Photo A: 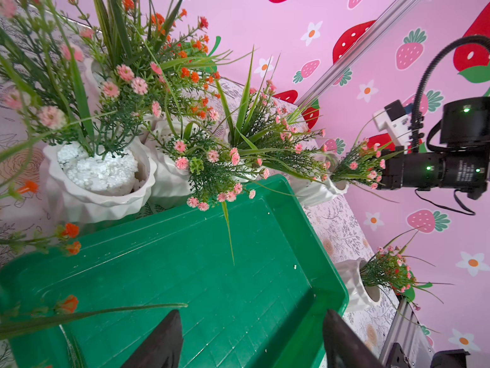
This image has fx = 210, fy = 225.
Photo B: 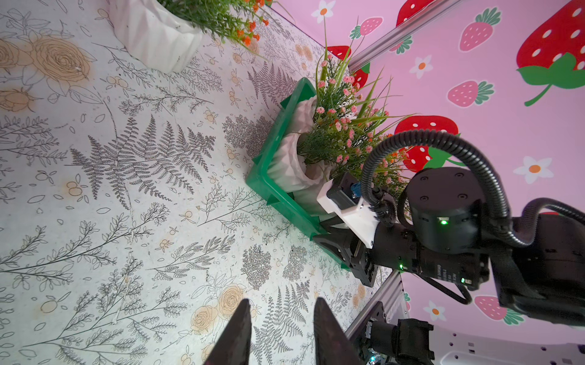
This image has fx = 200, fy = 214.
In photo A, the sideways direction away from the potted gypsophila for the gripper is left.
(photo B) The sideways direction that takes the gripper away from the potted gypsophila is right.
